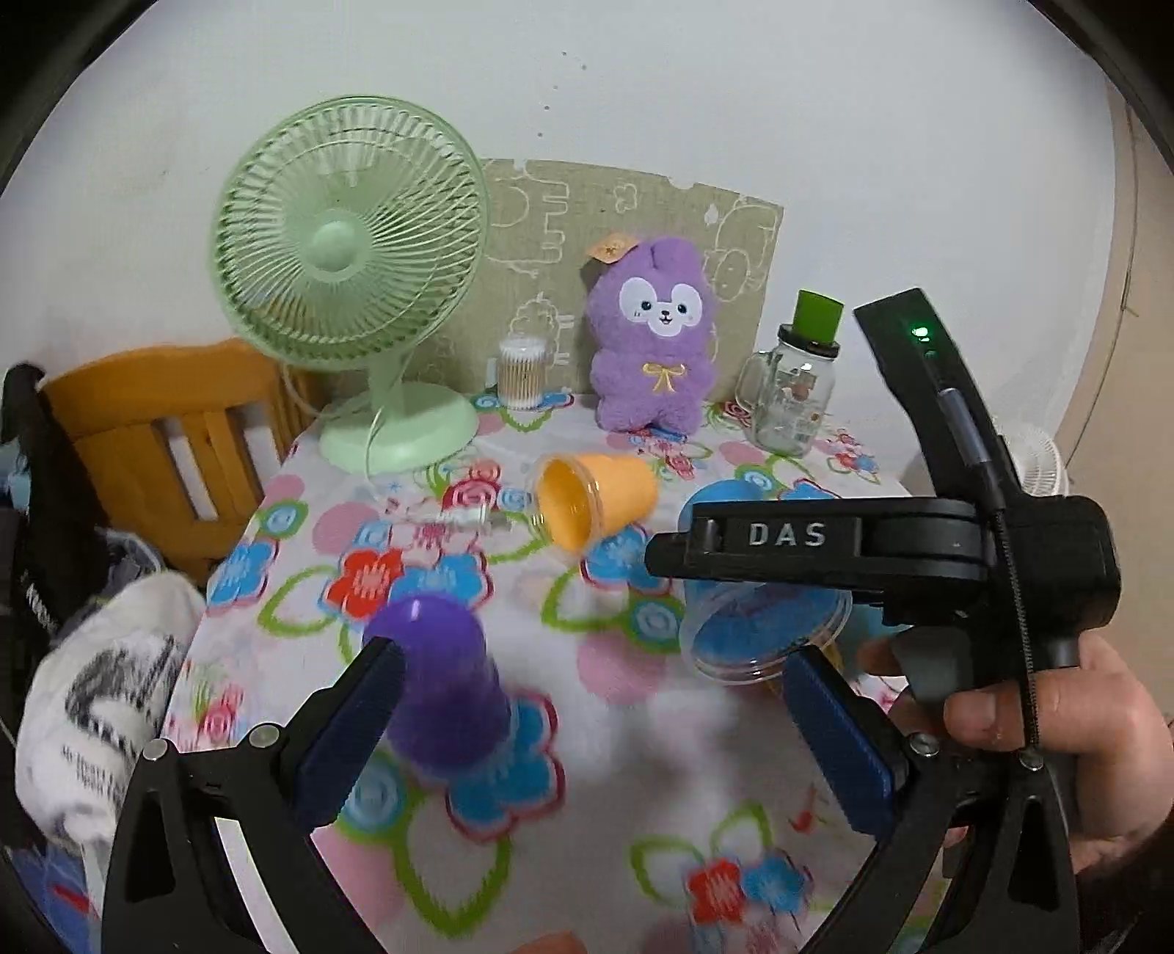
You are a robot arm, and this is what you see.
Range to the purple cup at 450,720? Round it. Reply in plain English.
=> The range from the camera to the purple cup at 450,720 is 17 centimeters.
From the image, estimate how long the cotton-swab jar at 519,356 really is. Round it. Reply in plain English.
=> The overall length of the cotton-swab jar at 519,356 works out to 8 centimeters.
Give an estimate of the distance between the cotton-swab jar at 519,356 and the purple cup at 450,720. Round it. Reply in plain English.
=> As the crow flies, the cotton-swab jar at 519,356 to the purple cup at 450,720 is 39 centimeters.
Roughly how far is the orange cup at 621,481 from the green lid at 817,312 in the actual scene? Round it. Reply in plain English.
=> Straight-line distance, the orange cup at 621,481 to the green lid at 817,312: 29 centimeters.
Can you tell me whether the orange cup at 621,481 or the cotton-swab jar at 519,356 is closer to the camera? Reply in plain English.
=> For the orange cup at 621,481 versus the cotton-swab jar at 519,356, closer to the camera is the orange cup.
